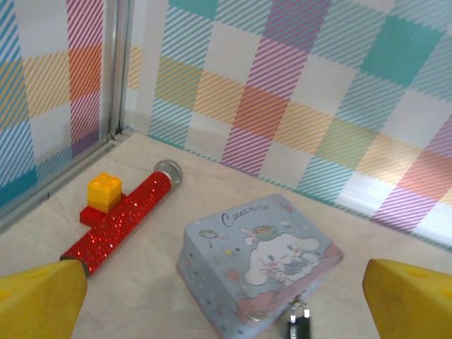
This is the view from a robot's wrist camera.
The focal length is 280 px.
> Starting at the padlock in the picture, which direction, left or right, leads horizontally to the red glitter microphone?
left
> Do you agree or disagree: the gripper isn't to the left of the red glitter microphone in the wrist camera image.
agree
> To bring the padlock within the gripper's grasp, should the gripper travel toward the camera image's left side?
no
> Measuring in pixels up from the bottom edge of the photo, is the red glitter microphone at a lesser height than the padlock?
no
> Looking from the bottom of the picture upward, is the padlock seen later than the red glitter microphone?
no
